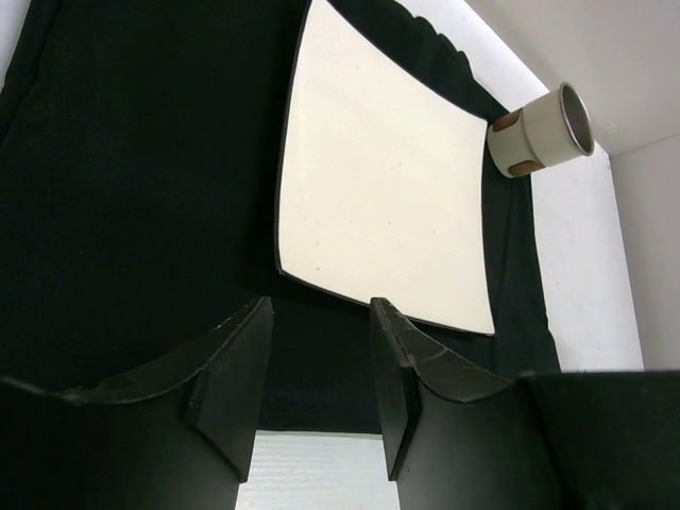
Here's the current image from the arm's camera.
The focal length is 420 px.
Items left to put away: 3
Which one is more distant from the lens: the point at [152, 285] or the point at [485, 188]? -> the point at [485, 188]
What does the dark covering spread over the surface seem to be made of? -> Fabric
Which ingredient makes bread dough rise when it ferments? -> Yeast
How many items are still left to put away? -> There are 3 items left to put away.
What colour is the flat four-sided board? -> The board is cream or off-white.
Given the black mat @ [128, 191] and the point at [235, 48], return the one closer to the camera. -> the black mat @ [128, 191]
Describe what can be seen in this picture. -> A black two-fingered gripper is over a dark cloth on a white surface, with a pale flat board and a cup-like cylindrical container lying near it.
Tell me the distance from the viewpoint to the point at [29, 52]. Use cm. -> 18.5 centimetres
